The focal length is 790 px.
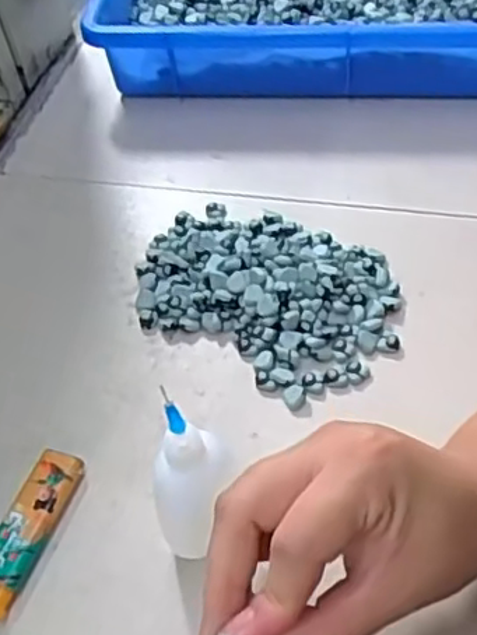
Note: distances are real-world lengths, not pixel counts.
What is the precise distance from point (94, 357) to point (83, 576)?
12.4 centimetres

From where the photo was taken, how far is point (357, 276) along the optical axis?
45.2 centimetres

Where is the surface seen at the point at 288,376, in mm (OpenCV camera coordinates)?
(27, 31, 418)

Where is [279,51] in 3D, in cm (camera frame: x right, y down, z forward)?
(2.8, -18.3, 54.2)

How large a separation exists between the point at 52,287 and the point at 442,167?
0.259 metres

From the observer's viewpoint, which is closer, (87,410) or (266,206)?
(87,410)

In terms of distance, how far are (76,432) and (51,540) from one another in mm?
58

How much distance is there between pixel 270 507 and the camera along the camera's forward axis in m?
0.267

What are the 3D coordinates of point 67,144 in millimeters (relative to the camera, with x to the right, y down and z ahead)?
(-121, -123, 573)

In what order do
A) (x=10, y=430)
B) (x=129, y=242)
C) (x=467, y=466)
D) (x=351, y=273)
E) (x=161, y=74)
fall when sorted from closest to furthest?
(x=467, y=466) < (x=10, y=430) < (x=351, y=273) < (x=129, y=242) < (x=161, y=74)

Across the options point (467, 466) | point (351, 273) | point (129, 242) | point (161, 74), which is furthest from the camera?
point (161, 74)

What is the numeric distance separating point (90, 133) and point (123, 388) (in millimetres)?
235

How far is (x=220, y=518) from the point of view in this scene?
26.8cm

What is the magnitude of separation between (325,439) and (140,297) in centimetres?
21.6

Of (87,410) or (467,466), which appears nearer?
(467,466)

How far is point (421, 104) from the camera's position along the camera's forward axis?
567 millimetres

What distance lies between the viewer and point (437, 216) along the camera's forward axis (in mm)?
489

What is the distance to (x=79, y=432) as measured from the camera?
1.350 feet

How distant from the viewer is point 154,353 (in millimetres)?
442

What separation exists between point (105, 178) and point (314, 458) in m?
0.328

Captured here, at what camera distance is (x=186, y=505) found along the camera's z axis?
33.1 centimetres

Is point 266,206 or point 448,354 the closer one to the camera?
point 448,354

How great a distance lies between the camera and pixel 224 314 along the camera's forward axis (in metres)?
0.445
